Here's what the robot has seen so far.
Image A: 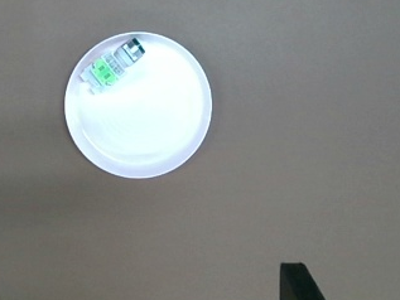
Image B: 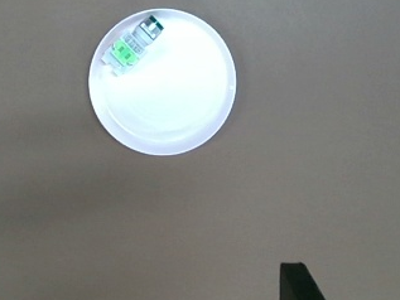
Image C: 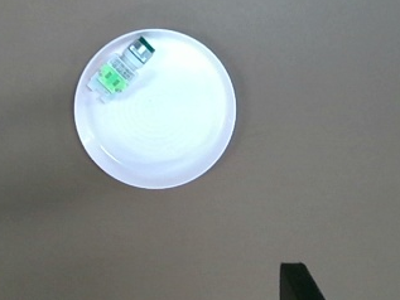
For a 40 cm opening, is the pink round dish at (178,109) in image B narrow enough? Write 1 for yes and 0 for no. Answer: 1
